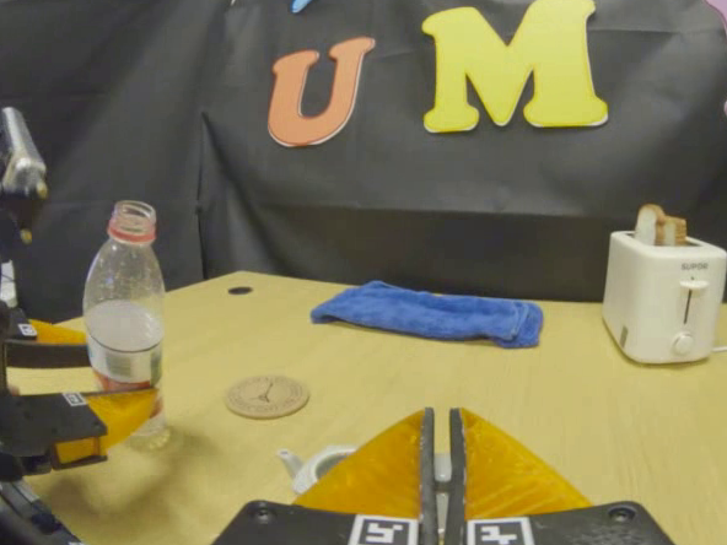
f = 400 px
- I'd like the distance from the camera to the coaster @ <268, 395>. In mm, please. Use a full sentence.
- In camera coordinates, the coaster @ <268, 395> has a depth of 396 millimeters.
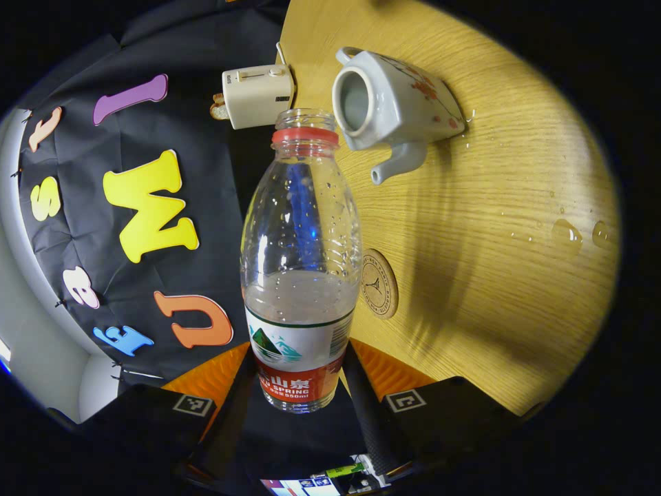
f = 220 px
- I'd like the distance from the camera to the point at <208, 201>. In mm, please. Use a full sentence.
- In camera coordinates, the point at <208, 201> has a depth of 541 millimeters.
